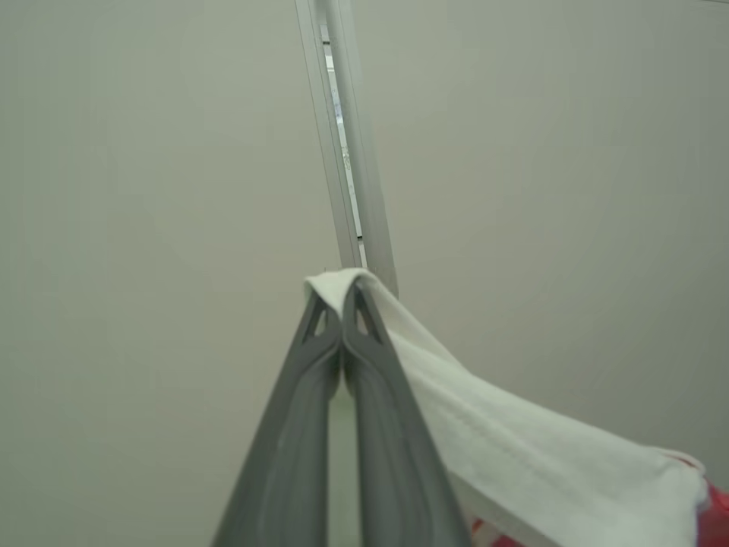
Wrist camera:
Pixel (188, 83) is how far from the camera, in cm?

around 43.9 cm

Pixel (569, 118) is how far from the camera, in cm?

around 63.4 cm

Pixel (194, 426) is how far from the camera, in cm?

around 46.0 cm

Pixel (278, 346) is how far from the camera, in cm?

around 49.1 cm

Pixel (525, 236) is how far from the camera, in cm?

around 61.6 cm

